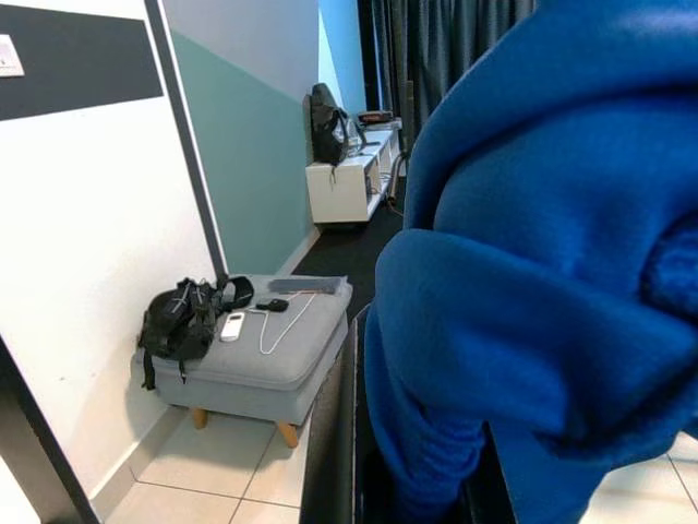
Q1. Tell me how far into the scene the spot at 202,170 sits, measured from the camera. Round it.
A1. 55 inches

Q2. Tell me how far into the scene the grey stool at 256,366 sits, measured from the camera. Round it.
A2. 41 inches

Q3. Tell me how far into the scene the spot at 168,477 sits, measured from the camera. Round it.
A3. 44 inches

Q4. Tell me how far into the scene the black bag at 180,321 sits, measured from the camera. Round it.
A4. 42 inches

